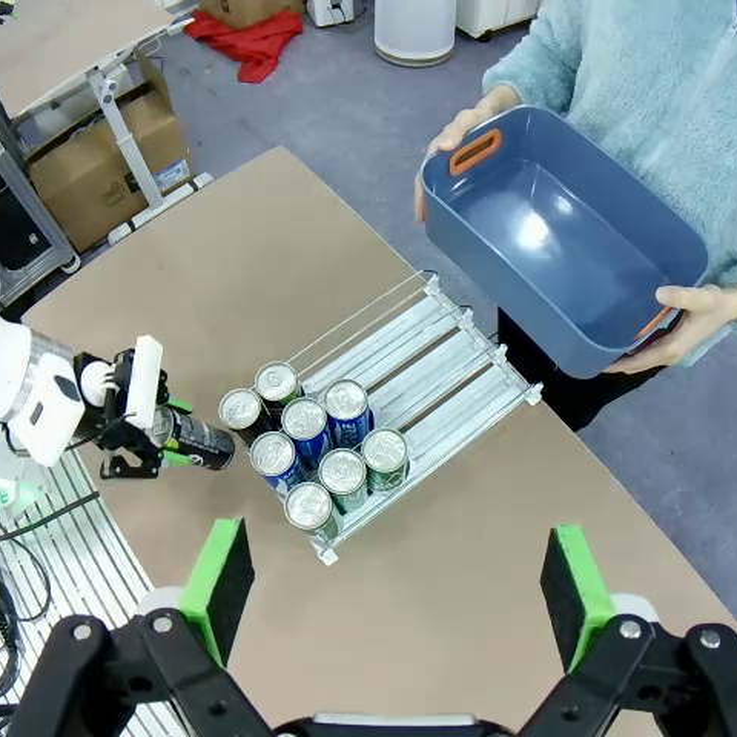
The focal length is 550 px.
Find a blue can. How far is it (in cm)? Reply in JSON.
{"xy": [346, 399], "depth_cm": 63.1}
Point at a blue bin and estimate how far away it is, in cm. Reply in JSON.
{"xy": [558, 231], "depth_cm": 62.4}
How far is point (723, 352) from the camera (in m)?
1.815
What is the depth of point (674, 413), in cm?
172.9
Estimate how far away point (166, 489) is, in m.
0.732
